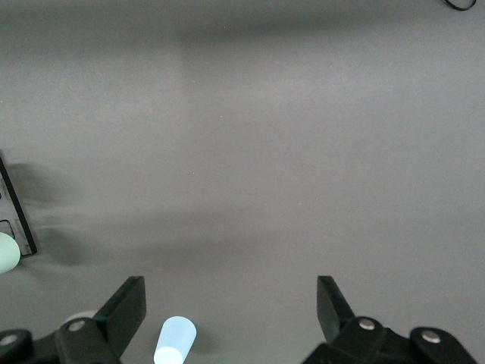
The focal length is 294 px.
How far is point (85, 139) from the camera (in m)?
0.567
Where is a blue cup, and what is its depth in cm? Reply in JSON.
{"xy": [174, 341], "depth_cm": 57.0}
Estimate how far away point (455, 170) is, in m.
0.560
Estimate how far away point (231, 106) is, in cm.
54.8
